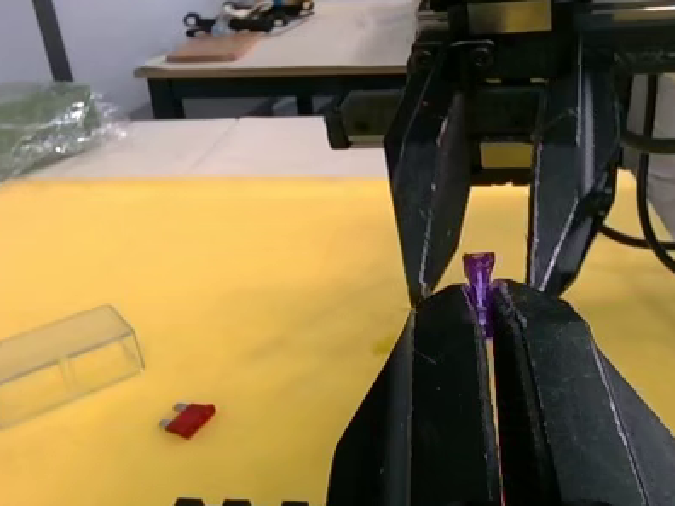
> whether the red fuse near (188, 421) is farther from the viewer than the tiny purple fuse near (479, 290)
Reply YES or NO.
YES
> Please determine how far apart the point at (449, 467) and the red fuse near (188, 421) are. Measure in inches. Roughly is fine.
10in
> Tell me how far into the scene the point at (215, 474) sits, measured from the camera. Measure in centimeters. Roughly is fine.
27cm
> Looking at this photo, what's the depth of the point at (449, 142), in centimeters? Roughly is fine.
15cm
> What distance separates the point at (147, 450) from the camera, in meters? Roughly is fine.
0.29m
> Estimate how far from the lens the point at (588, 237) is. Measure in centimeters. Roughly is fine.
12cm
